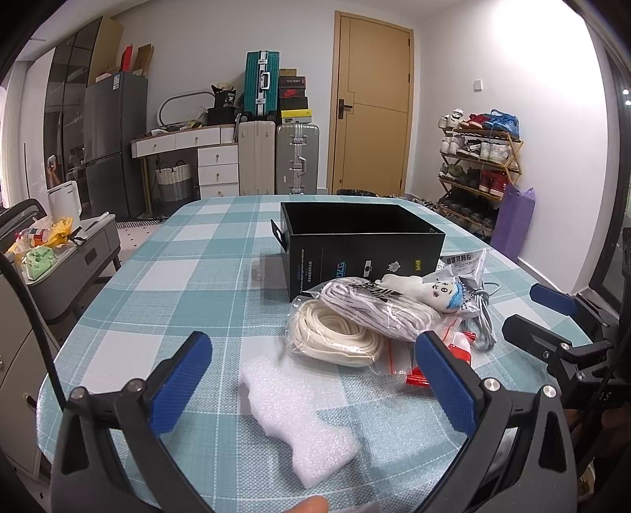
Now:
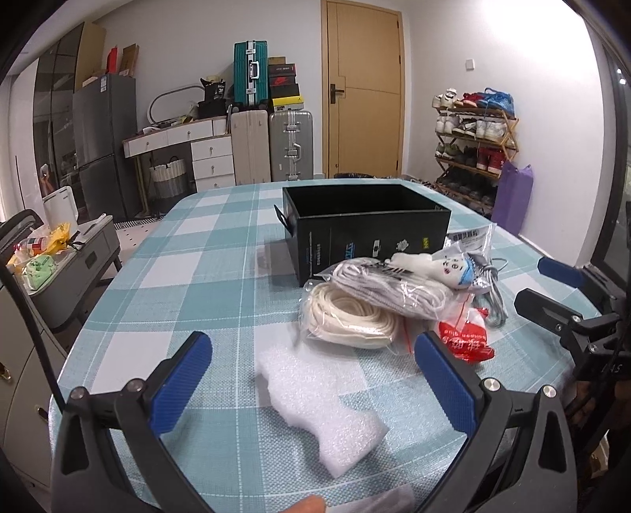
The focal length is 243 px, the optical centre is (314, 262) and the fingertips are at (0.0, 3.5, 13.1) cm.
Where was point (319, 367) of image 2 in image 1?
[299, 382]
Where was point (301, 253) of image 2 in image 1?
[292, 270]
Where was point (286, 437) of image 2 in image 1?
[262, 445]
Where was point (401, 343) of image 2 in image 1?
[384, 363]
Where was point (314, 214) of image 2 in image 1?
[307, 232]
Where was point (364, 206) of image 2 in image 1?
[358, 226]
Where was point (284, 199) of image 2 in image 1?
[281, 214]
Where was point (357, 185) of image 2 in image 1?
[356, 204]
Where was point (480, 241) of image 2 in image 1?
[473, 265]
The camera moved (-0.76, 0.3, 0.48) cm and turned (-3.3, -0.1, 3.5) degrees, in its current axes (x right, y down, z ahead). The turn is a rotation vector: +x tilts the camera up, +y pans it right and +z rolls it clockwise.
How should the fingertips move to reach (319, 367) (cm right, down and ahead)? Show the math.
Match in image 1: (299, 382)
Lens distortion: too large to triangulate
Estimated depth ≈ 13.7 cm
Right of the camera ≈ 0.3 cm
Down from the camera ≈ 6.4 cm
From the fingertips = (right, down, depth) − fingertips = (0.3, 6.4, 13.7) − (0.0, 3.5, 13.1) = (0.3, 2.9, 0.6) cm
Between the fingers? no
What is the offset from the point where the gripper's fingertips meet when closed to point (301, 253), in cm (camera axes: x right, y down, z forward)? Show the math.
Match in image 1: (292, 270)
Lens distortion: small
Corrected for the turn = (292, 270) rotated by (3.3, 0.1, -3.5) degrees = (293, 257)
Shift in x = 293 − 301 = -8 px, too small to triangulate
Estimated depth ≈ 22.2 cm
Right of the camera = (x − centre x) × depth / focal length = (301 − 314) × 22.2 / 243 = -1.2 cm
Down from the camera = (y − centre y) × depth / focal length = (253 − 262) × 22.2 / 243 = -0.8 cm
From the fingertips = (right, down, depth) − fingertips = (-1.2, -0.8, 22.2) − (0.0, 3.5, 13.1) = (-1.2, -4.3, 9.1) cm
Between the fingers? no
